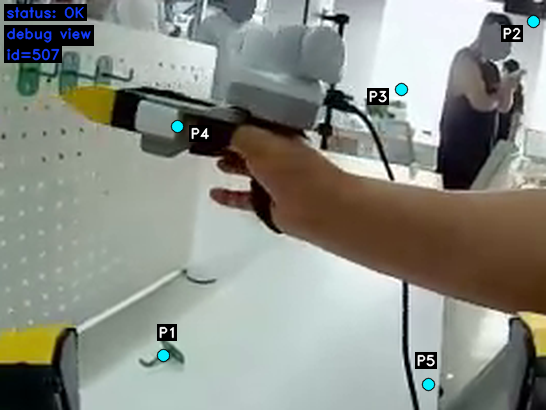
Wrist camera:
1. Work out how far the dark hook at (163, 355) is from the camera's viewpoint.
1.6 ft.
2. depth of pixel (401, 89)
18.5 ft.
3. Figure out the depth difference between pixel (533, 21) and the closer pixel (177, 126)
14.9 ft.
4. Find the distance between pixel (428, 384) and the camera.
1.7 ft.
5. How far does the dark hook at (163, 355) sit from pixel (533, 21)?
20.7 ft.
